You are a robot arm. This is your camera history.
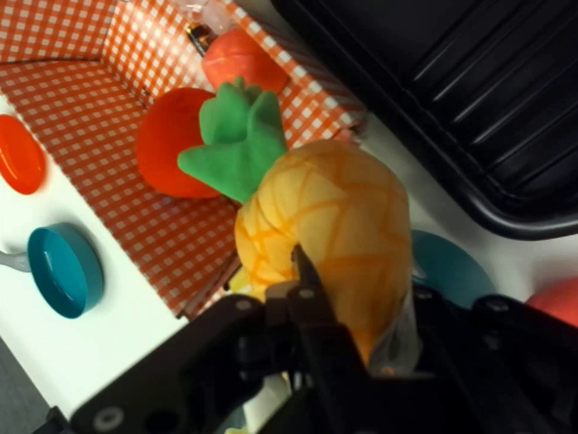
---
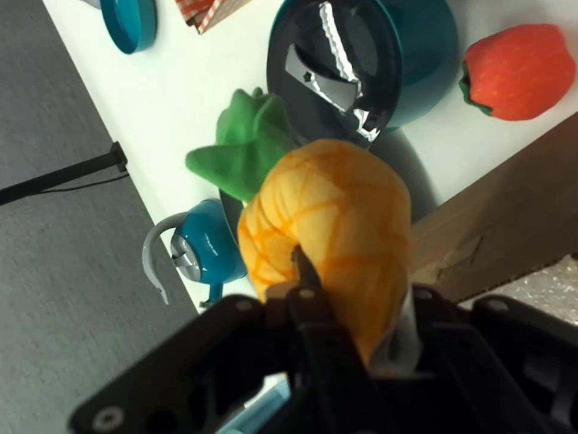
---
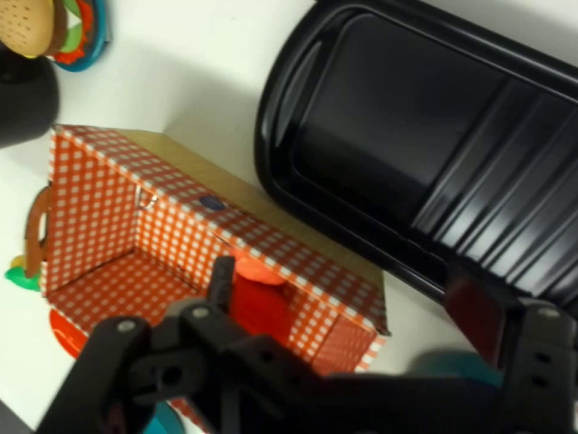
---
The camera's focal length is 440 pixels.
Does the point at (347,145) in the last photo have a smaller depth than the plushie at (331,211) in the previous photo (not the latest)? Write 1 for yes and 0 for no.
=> 0
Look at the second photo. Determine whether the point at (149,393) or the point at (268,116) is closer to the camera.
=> point at (149,393)
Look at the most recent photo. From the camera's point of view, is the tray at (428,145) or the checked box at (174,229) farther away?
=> checked box
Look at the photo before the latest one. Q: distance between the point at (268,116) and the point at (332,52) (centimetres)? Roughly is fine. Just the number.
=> 8
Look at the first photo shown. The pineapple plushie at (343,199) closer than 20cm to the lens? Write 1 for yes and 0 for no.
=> 1
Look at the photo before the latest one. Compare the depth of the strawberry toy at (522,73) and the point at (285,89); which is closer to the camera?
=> strawberry toy at (522,73)
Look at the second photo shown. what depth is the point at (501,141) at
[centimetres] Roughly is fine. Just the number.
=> 31
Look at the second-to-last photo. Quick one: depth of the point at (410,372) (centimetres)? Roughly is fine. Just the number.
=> 11
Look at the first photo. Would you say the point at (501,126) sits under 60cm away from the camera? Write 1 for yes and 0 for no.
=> 1
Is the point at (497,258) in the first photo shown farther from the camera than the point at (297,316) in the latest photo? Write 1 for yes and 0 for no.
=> 0
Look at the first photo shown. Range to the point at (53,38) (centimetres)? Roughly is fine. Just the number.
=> 34
